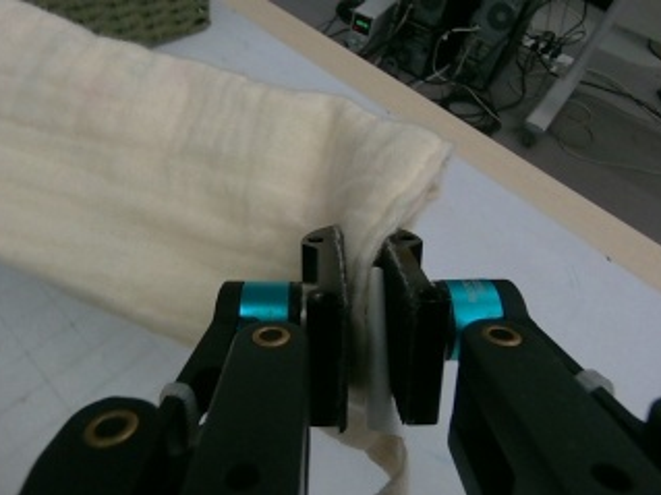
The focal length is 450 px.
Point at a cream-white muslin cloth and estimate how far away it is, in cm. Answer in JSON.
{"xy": [135, 172], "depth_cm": 14.2}
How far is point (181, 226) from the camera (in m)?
0.14
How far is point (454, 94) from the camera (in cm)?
158.2
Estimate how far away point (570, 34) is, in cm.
196.1
